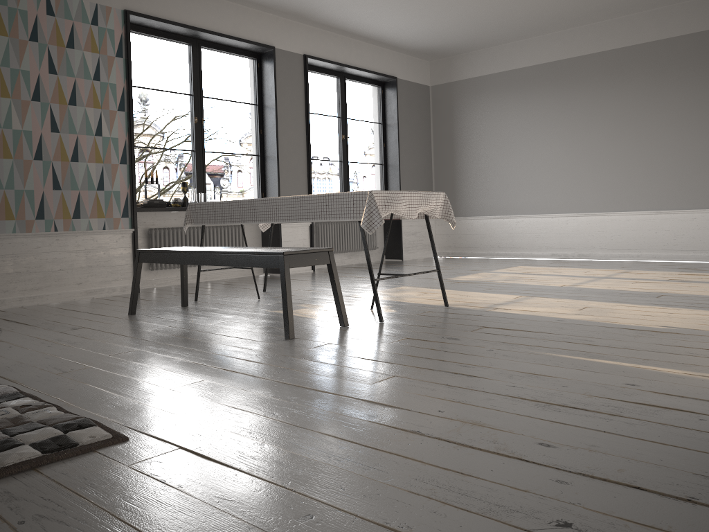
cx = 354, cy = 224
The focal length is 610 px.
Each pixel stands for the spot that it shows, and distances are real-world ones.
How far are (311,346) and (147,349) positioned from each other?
83cm

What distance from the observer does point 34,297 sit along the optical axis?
5.02m

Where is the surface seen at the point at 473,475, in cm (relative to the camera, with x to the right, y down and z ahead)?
(28, 60, 146)

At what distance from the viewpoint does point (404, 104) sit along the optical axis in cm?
891

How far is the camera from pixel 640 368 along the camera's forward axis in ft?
7.84

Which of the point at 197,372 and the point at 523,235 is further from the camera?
the point at 523,235

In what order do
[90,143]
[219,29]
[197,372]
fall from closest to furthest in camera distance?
[197,372]
[90,143]
[219,29]

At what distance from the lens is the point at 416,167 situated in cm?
912

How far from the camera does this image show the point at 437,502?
132cm

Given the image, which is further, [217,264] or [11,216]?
[11,216]

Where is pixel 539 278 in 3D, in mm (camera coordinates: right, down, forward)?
(1738, 513, 5748)

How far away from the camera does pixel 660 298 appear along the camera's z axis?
13.9 ft

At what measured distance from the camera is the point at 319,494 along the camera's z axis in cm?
138

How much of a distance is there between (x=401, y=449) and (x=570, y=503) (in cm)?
47

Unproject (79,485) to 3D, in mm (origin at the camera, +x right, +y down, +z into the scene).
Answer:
(-661, 629, 1472)

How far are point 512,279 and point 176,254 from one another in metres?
3.22

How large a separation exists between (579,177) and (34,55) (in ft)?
20.7

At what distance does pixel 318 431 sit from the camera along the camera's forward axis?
180 cm

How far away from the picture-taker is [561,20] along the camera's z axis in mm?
7612

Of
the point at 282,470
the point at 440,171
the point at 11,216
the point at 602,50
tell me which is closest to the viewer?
the point at 282,470

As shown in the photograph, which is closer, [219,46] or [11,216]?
[11,216]

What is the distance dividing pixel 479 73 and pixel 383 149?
69.9 inches

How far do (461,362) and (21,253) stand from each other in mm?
3967
